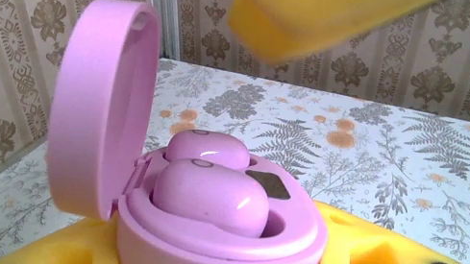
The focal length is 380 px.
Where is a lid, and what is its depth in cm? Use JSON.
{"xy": [102, 106], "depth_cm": 5.0}
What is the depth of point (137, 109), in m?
0.096
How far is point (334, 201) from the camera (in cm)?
45.0
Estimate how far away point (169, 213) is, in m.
0.062
